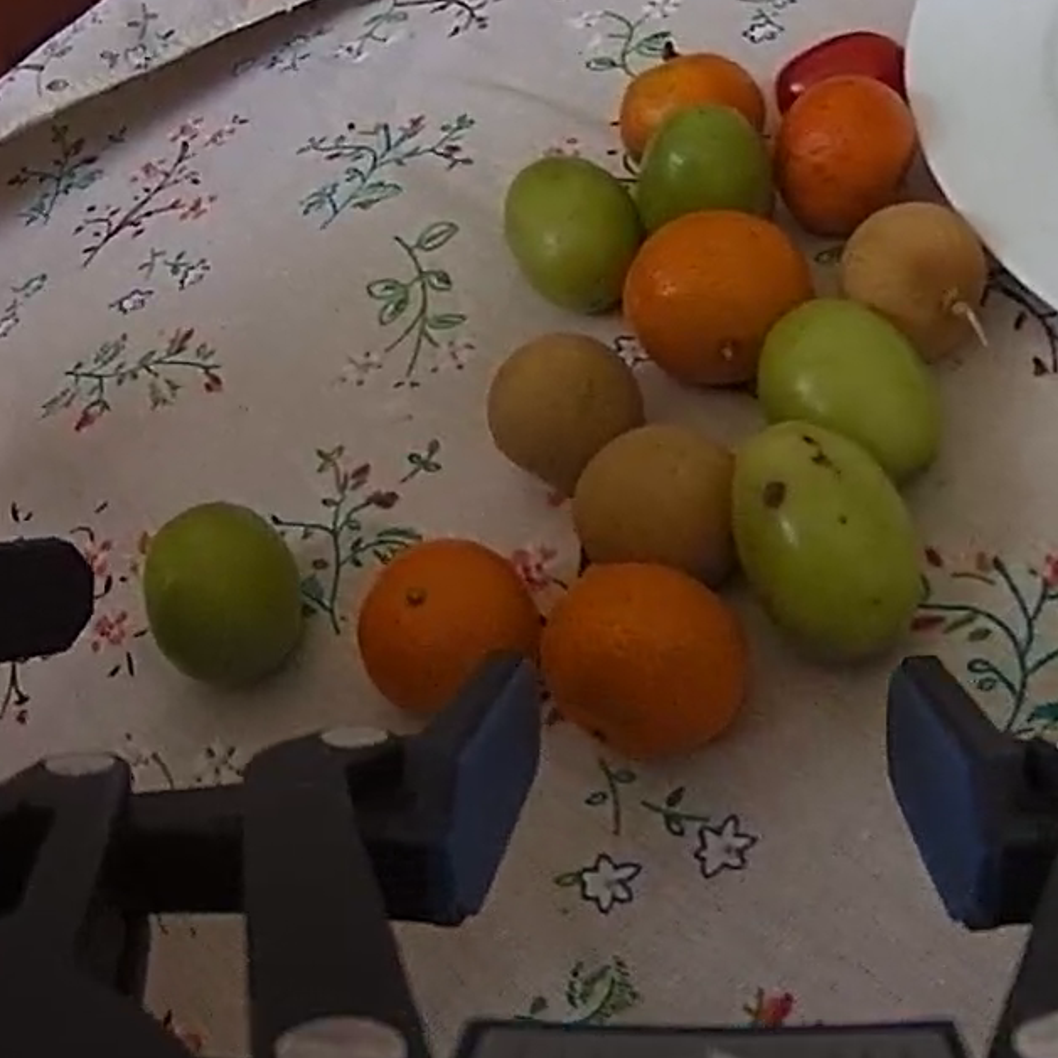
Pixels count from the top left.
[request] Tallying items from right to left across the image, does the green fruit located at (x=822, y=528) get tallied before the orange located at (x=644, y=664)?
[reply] yes
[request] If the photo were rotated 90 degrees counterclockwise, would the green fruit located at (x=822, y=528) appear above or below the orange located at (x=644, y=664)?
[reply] above
